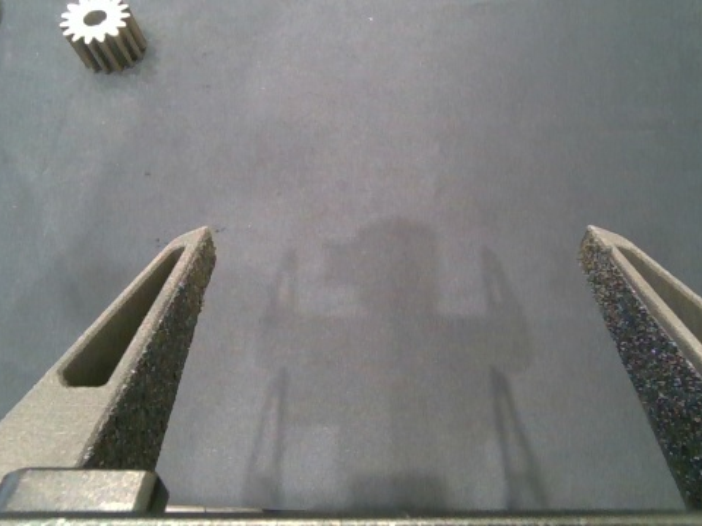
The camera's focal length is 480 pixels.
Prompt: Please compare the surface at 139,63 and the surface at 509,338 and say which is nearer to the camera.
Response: Between the surface at 139,63 and the surface at 509,338, the one more in the foreground is the surface at 509,338.

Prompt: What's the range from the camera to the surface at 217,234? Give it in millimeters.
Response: The z-distance from the camera to the surface at 217,234 is 255 mm.

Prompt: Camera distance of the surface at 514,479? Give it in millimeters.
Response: The surface at 514,479 sits 204 mm from the camera.

